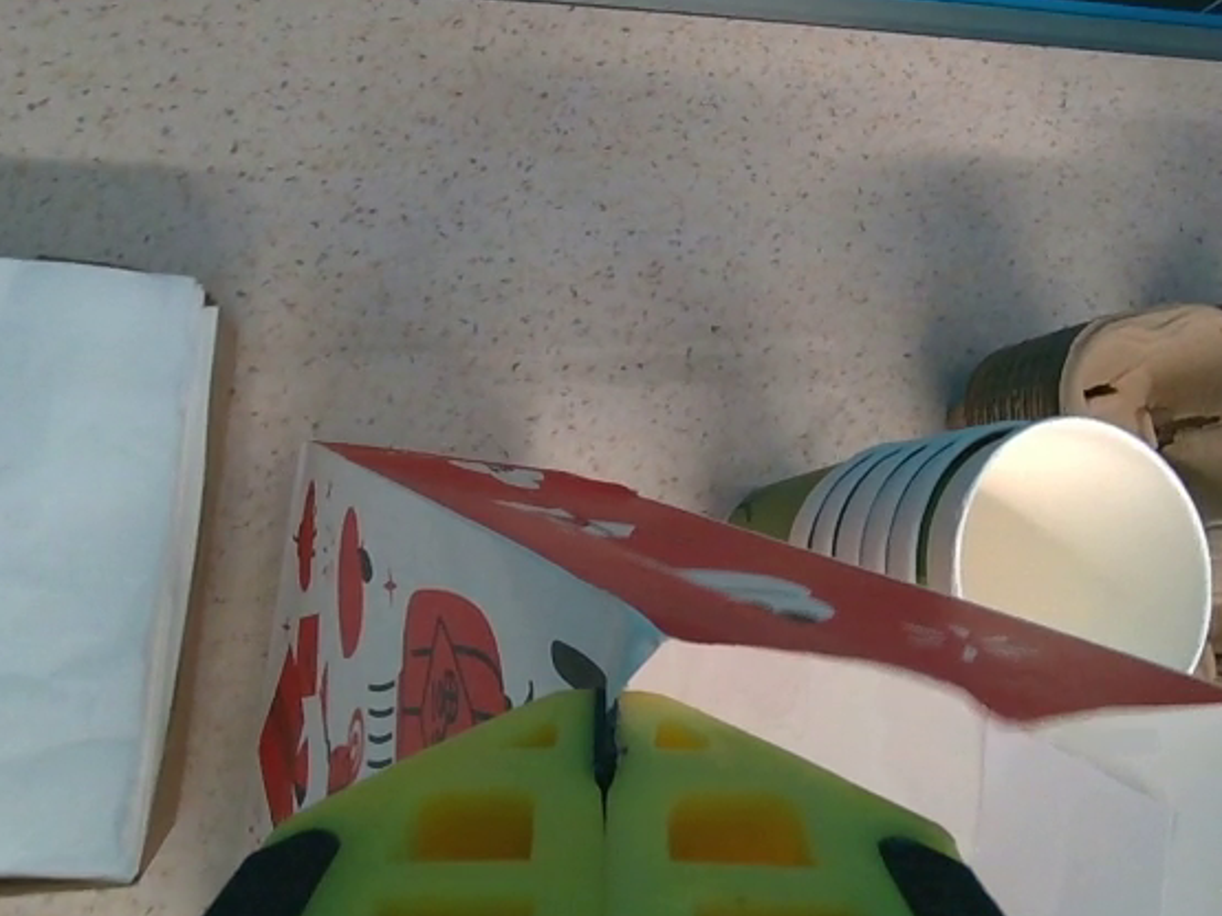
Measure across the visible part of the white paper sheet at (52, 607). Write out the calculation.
Actual size ≈ 20.3 cm
Edge pixels: (52, 265), (52, 875)
Size in the image = 875 - 265 = 610 px
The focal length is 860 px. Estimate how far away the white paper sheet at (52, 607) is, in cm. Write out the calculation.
Depth = focal length · actual size / size in the image = 860 · 20.3 / 610 = 28.6 cm
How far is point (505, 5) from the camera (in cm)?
41.8
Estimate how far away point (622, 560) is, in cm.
13.2
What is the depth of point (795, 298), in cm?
44.0
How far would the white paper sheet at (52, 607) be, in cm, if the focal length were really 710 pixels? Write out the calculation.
Depth = focal length · actual size / size in the image = 710 · 20.3 / 610 = 23.6 cm
